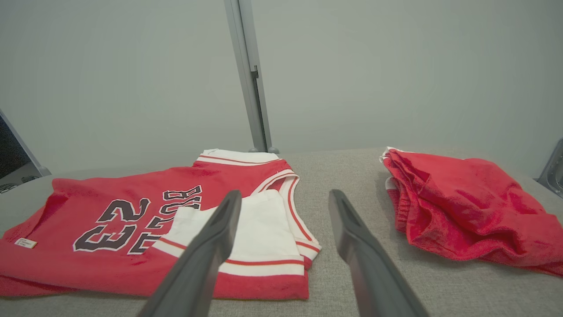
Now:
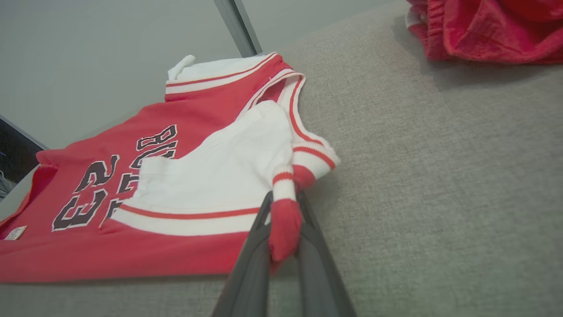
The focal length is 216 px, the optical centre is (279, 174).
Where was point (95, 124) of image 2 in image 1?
[93, 154]
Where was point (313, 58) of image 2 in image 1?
[314, 187]
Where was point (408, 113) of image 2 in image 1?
hidden
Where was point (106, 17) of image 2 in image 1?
[147, 78]
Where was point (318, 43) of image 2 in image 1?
[319, 172]
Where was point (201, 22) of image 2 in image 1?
[227, 105]
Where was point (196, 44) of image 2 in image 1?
[216, 119]
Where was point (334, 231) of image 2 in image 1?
out of view
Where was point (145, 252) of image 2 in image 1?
out of view
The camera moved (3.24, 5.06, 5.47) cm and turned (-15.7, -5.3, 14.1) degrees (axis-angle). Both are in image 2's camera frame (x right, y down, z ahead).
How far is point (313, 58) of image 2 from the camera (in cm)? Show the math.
In image 1: (314, 187)
Lens distortion: small
Without the rotation = (314, 187) rotated by (15.7, 5.3, -14.1) degrees = (331, 115)
Parallax in y = 115 - 58 = 57 px
Pixels from centre = 115 - 174 = -59 px
Depth = (focal length * move down - pixels from centre * move ahead) / parallax = (216 * 5.06 - (-59) * 5.47) / 57 = (1092.96 - (-322.73)) / 57 = 1415.69 / 57 = 24.8 cm
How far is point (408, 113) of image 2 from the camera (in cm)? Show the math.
In image 1: hidden, so can't triangulate
Depth by eye ~ 14.2 cm
